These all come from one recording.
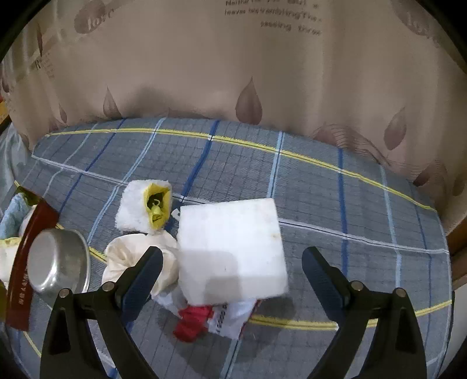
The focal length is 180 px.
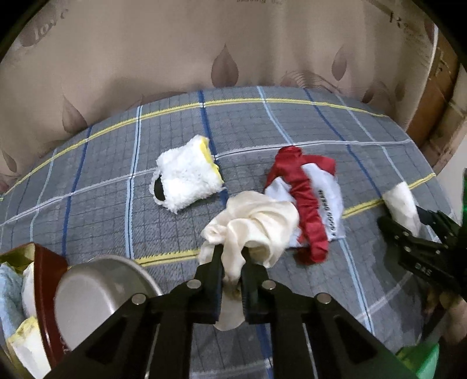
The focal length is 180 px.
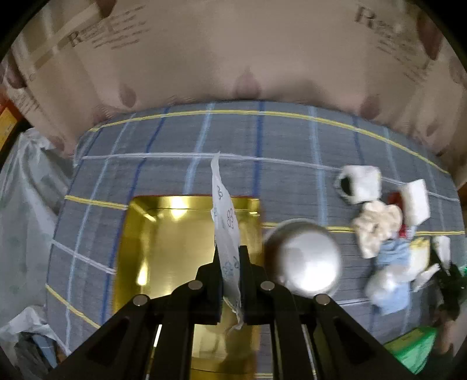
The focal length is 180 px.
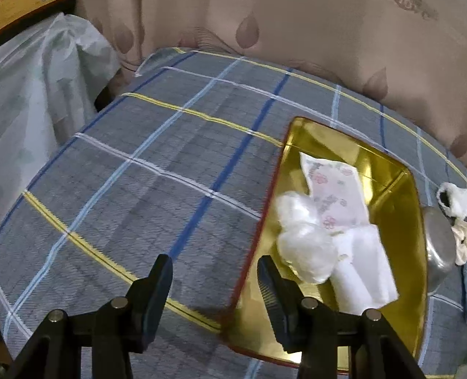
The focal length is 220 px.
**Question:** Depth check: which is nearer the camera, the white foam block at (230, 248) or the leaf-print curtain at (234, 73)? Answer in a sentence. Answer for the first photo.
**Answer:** The white foam block is in front.

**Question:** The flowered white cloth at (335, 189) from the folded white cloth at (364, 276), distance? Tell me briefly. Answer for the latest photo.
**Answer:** approx 99 millimeters

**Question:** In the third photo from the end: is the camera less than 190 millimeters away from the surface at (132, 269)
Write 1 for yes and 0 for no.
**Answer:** 1

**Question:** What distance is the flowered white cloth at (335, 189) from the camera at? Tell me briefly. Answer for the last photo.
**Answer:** 223 millimeters from the camera.

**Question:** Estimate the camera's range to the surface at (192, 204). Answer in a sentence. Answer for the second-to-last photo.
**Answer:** The depth is 237 millimeters.

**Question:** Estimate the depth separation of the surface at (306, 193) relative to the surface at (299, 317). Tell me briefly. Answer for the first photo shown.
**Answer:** Estimated 86 millimeters.

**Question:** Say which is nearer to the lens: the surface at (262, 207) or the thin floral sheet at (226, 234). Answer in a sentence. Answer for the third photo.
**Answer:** I'd say the thin floral sheet at (226, 234).

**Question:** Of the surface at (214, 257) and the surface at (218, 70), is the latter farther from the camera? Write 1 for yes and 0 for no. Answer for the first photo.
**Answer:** 1

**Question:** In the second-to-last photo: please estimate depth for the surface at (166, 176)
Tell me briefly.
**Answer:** Depth: 283 millimeters.

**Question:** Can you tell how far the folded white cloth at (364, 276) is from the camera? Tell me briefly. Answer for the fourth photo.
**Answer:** Maybe 157 millimeters.

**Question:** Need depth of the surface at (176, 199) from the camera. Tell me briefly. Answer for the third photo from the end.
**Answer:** Maybe 152 millimeters.

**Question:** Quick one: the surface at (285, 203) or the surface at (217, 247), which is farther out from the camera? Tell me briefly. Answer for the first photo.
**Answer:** Probably the surface at (285, 203).

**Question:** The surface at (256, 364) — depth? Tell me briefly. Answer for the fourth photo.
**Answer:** Depth: 134 millimeters.

